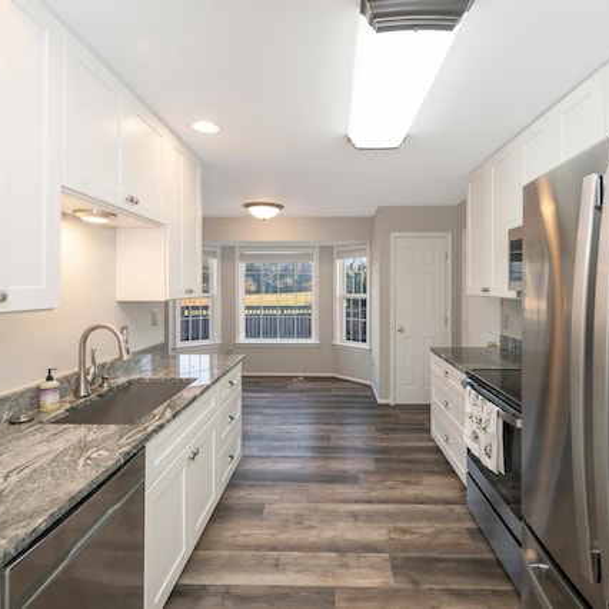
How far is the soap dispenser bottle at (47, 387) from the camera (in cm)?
159.4
